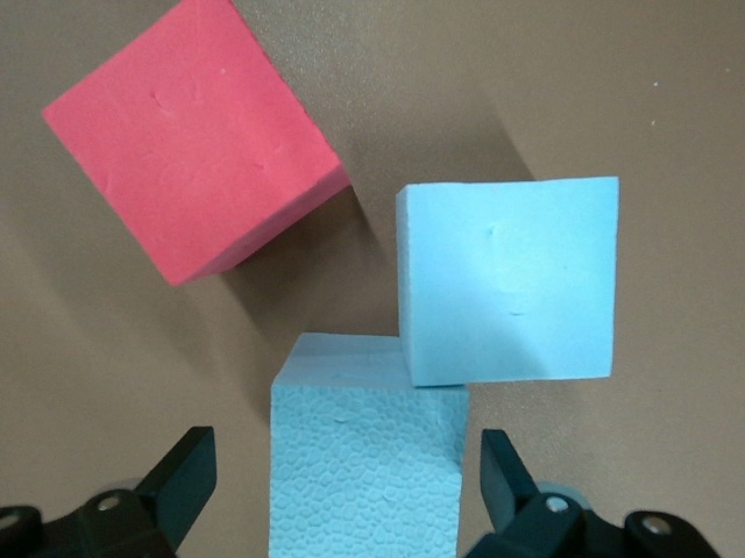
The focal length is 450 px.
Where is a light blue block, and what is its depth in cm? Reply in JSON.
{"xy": [368, 444], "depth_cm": 13.7}
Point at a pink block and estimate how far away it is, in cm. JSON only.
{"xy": [187, 128], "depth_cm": 12.5}
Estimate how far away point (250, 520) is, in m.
0.20
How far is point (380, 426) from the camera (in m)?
0.14
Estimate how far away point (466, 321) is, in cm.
13.2
